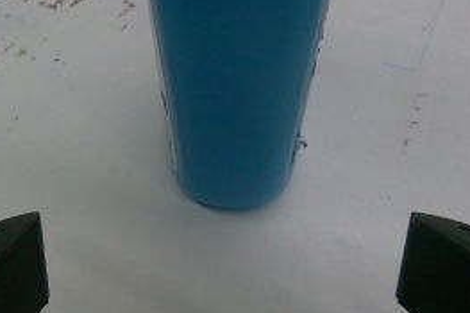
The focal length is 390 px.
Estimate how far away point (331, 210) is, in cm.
14.4
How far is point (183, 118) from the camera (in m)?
0.110
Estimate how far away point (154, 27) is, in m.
0.093
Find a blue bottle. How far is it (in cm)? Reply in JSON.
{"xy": [236, 36], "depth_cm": 8.5}
